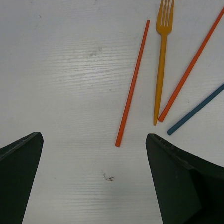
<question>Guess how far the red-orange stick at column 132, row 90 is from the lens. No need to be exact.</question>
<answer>Around 279 millimeters</answer>
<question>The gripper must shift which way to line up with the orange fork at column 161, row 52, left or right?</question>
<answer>Right</answer>
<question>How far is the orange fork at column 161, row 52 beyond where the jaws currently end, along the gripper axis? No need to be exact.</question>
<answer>Around 161 millimeters</answer>
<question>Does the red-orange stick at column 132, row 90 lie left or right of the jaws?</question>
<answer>Right</answer>
